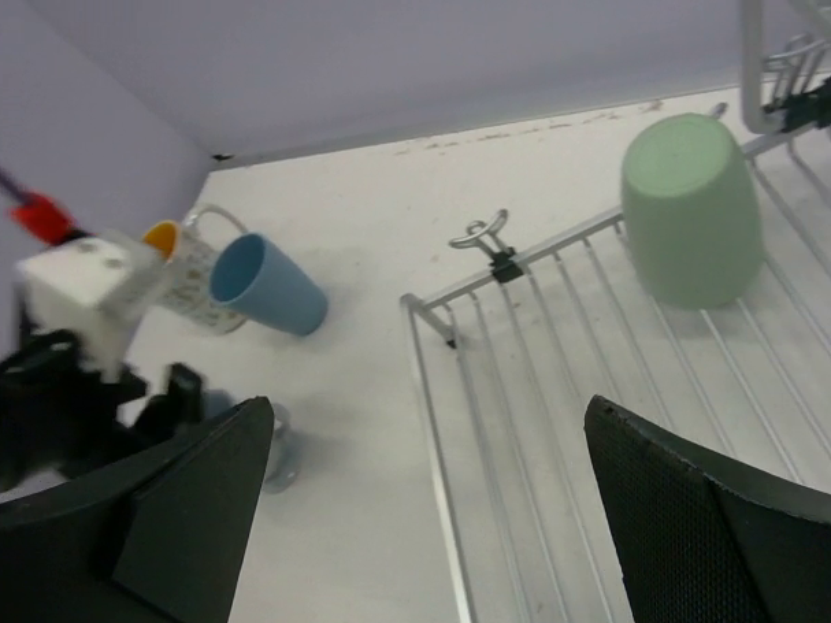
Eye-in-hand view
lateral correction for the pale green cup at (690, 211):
right
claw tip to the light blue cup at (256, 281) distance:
37.6 centimetres
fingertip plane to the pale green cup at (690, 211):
13.7 centimetres
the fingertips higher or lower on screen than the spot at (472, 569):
higher
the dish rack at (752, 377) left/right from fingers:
right: 21.4 centimetres
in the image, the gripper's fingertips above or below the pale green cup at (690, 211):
below
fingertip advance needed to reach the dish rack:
12.4 centimetres
